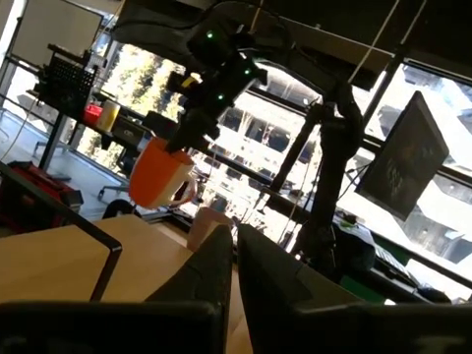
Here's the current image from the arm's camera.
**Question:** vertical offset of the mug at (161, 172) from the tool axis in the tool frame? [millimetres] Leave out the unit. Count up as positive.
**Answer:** -118

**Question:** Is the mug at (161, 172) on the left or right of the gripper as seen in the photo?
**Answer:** left

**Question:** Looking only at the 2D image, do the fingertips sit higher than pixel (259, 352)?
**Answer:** yes

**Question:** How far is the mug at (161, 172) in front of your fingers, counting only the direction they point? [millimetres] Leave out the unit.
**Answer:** 419

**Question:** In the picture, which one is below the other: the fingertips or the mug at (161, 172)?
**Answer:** the fingertips

